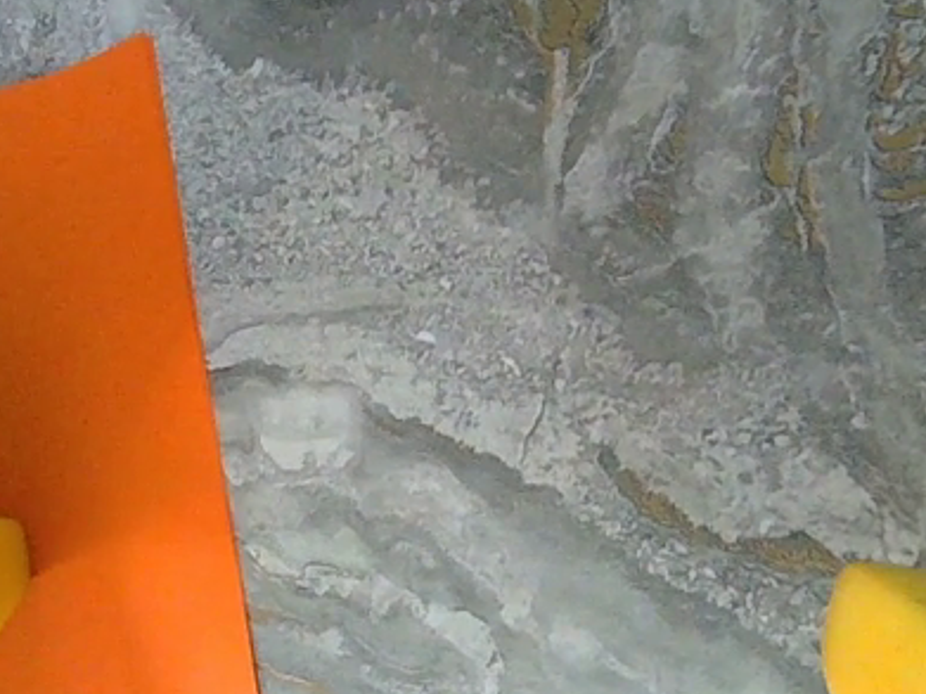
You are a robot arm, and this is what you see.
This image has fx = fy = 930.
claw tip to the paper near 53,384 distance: 13.4cm
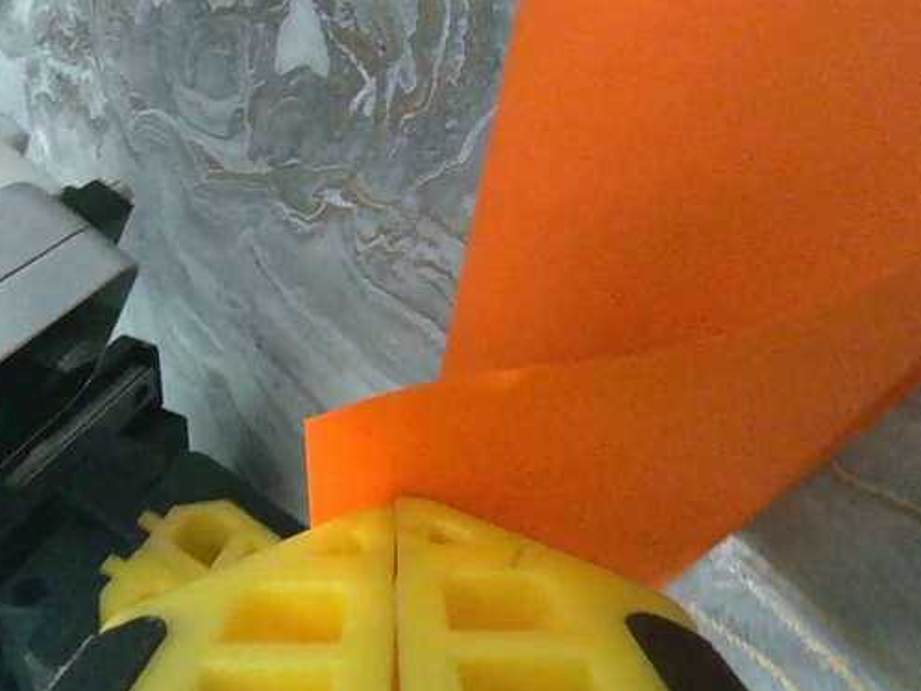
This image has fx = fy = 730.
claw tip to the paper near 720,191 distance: 6.0cm
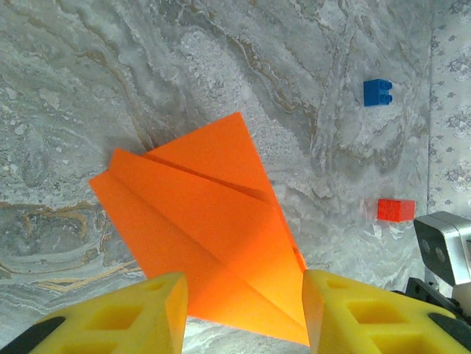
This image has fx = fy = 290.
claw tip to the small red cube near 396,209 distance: 37.2cm
